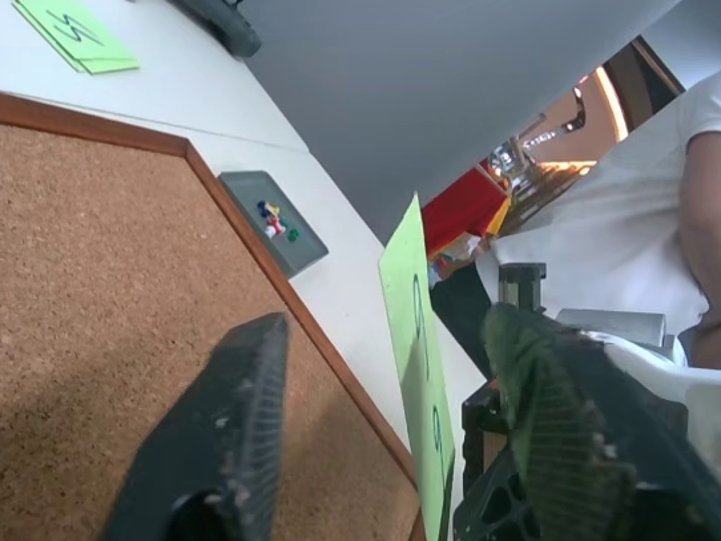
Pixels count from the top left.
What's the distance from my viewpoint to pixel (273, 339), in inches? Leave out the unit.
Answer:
3.6
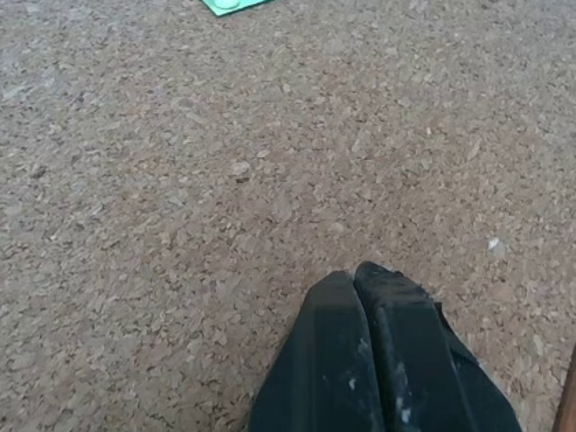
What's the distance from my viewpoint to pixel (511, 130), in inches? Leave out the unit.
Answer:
5.3
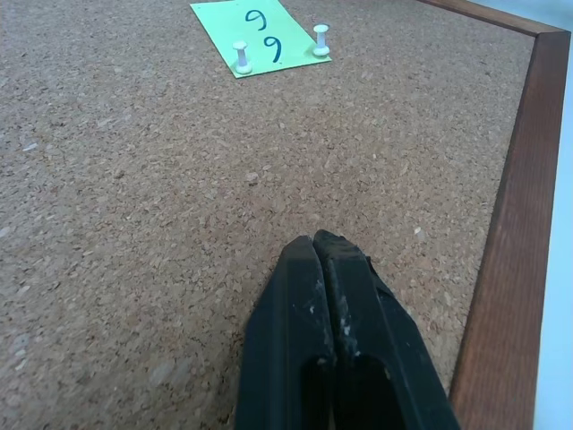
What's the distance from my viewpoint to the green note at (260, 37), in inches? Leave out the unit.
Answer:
7.1
